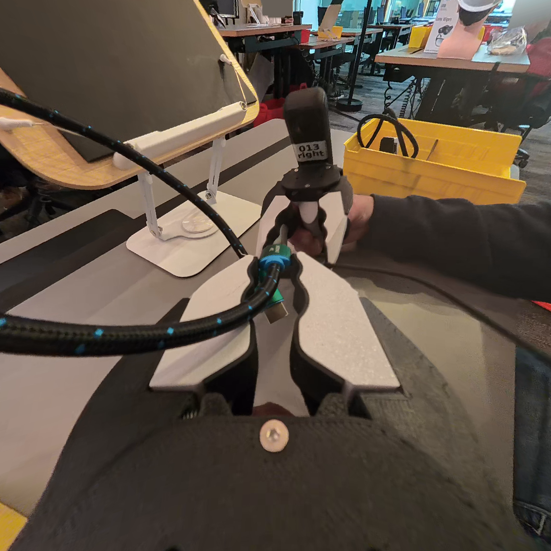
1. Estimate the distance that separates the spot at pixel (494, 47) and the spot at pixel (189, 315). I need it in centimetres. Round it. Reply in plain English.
223 centimetres
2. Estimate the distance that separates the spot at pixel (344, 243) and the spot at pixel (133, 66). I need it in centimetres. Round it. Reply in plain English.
35 centimetres
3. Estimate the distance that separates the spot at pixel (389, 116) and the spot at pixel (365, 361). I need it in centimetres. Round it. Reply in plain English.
44 centimetres
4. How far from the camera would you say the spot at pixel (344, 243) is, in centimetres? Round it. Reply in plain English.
36 centimetres from the camera.
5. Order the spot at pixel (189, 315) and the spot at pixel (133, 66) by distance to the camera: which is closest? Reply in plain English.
The spot at pixel (189, 315) is in front.
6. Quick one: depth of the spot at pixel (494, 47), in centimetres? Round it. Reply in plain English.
The spot at pixel (494, 47) sits about 133 centimetres away.
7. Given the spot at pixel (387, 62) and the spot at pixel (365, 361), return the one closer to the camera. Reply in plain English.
It's the spot at pixel (365, 361).
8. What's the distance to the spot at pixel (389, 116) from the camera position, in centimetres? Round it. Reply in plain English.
Roughly 37 centimetres from the viewpoint.
